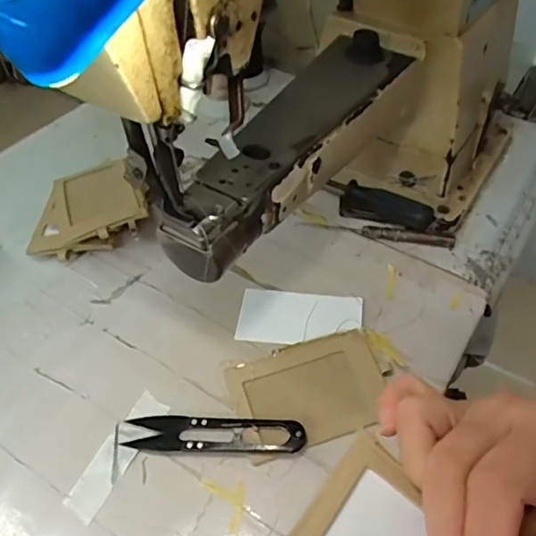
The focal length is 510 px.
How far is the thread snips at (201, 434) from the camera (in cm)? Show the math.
Opposite edges: (119, 442), (304, 446)
Real span ~ 12.5 cm
Apparent span = sqrt((304 - 119)**2 + (446 - 442)**2) = 185 px
Depth = focal length * real span / apparent span = 510 * 12.5 / 185 = 34.5 cm
